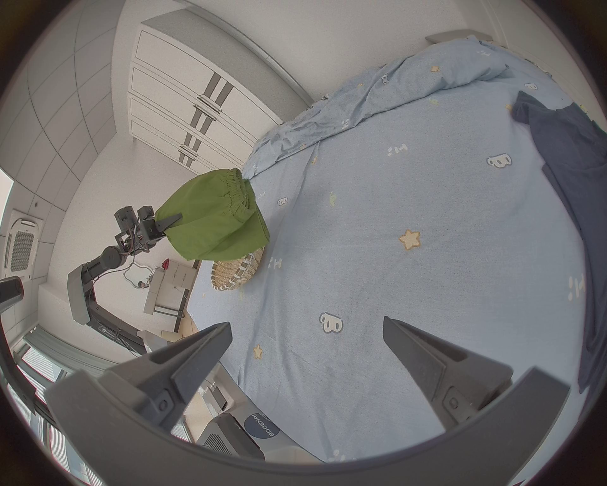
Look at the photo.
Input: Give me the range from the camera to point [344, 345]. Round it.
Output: Close to 24 cm.
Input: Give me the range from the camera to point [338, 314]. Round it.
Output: Close to 28 cm.
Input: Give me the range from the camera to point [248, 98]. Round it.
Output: Close to 92 cm.
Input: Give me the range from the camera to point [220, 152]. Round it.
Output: Close to 151 cm.
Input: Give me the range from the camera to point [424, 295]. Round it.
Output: Close to 20 cm.
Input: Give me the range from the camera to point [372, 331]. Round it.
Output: Close to 22 cm.
